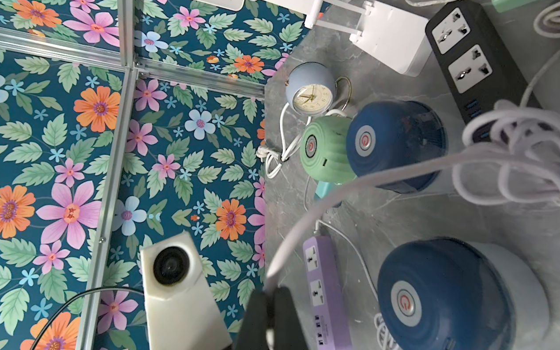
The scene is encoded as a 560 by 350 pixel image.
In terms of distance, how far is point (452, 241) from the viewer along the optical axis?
0.270m

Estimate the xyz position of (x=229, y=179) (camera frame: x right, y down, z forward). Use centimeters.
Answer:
(-15.6, 0.7, 90.6)

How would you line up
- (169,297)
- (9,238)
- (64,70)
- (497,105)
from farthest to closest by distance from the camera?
1. (64,70)
2. (9,238)
3. (497,105)
4. (169,297)

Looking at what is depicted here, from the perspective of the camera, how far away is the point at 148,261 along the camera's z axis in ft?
0.613

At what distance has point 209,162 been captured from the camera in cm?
89.4

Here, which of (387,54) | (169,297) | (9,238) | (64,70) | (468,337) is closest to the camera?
(169,297)

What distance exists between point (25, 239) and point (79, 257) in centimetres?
11.8

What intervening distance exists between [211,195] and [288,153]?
0.318m

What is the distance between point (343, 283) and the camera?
49.9 centimetres

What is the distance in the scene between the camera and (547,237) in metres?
0.269

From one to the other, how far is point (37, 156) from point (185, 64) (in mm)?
450

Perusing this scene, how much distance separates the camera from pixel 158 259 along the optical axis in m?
0.190

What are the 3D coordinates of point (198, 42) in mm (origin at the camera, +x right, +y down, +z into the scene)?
(-227, -345, 773)

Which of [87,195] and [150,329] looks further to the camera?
[87,195]

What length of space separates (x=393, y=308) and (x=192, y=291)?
0.539 ft

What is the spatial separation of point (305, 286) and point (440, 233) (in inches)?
12.26

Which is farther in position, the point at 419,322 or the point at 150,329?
the point at 419,322

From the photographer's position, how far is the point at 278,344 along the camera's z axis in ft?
0.251

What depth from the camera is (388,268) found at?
10.62 inches

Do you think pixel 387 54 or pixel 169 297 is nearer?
pixel 169 297

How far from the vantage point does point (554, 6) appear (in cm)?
24.9

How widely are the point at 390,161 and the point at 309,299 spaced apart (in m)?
0.391

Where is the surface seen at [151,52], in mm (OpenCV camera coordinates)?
(-375, -335, 806)
